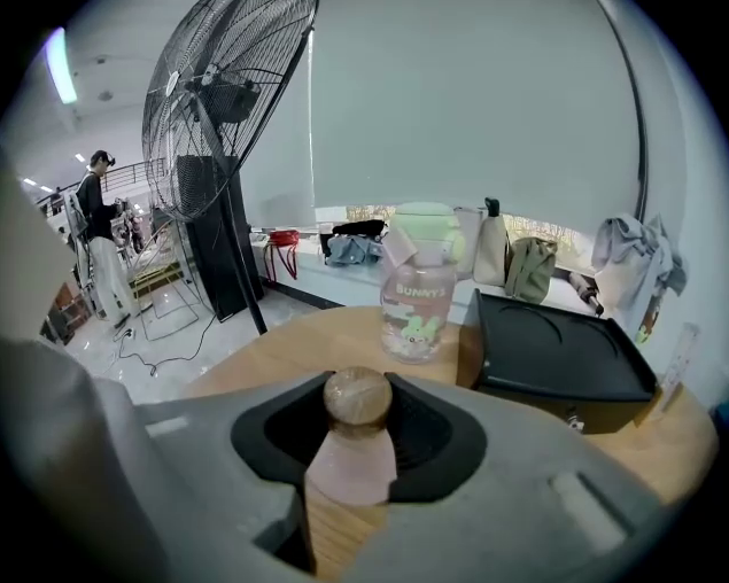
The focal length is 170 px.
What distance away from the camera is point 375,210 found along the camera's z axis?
2.961ft

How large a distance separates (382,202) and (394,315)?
0.775 metres

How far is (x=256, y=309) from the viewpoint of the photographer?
0.589m

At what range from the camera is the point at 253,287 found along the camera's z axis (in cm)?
115.9

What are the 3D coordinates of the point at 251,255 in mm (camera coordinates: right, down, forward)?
(-799, -256, 1094)

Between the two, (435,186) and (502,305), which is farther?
(435,186)

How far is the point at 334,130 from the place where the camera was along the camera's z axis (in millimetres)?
722

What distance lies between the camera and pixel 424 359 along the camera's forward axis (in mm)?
200

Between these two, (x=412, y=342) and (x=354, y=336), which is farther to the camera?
(x=354, y=336)

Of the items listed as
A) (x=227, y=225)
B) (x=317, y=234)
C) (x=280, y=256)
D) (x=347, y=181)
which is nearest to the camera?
(x=227, y=225)

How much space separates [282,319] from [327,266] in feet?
1.537

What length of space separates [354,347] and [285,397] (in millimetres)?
178

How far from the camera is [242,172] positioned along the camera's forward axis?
47.80 inches

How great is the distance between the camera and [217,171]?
34.7 centimetres

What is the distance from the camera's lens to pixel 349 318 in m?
0.298

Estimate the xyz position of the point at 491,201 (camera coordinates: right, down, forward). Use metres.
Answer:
(0.340, -0.239, 0.373)

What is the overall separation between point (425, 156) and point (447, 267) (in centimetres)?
75.3

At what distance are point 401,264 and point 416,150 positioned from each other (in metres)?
0.781

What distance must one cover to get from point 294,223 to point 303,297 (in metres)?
0.544

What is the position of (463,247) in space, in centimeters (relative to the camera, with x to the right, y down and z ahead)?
(8.8, -3.9, 14.0)

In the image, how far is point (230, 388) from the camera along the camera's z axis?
167mm

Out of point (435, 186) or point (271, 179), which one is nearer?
point (435, 186)

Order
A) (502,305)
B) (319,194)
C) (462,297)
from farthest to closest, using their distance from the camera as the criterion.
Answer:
1. (319,194)
2. (462,297)
3. (502,305)
